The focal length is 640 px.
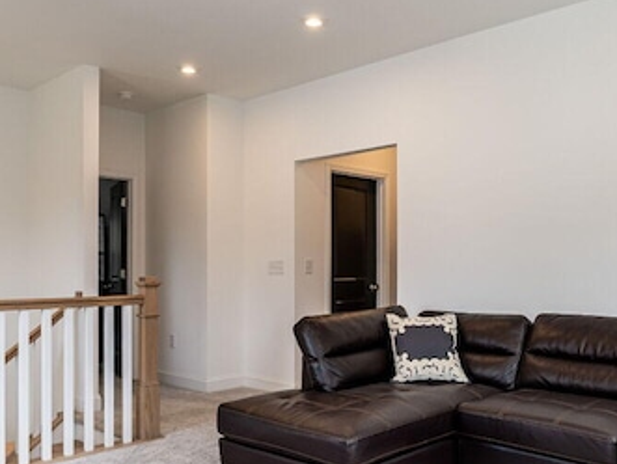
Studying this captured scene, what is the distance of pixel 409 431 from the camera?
2910 mm

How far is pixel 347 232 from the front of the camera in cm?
609

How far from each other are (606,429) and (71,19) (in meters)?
3.90

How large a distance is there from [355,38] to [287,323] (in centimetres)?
249

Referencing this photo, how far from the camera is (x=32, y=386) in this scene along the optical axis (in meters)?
5.50

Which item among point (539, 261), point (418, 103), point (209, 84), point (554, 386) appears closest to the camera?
point (554, 386)

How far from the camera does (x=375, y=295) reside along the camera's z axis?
21.0 ft

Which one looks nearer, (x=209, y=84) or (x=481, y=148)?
(x=481, y=148)

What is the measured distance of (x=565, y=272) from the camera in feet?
12.5

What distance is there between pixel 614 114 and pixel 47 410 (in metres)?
3.74

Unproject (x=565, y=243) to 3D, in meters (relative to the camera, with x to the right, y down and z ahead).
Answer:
(1.59, 0.07, 3.82)

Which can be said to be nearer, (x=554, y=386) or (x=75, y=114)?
(x=554, y=386)

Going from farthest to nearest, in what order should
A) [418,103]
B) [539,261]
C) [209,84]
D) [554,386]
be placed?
1. [209,84]
2. [418,103]
3. [539,261]
4. [554,386]

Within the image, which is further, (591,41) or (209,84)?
(209,84)

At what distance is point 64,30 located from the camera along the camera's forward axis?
4443 millimetres

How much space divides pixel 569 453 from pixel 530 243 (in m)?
1.59

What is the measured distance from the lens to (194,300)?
19.4 feet

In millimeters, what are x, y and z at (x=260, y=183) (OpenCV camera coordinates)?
(-432, -441, 5938)

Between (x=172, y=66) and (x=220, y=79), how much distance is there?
460mm

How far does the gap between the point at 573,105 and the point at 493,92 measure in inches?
23.0

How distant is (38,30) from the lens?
14.6 feet

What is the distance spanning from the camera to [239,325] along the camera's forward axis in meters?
5.97

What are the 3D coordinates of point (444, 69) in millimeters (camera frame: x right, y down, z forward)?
(983, -1157, 4541)
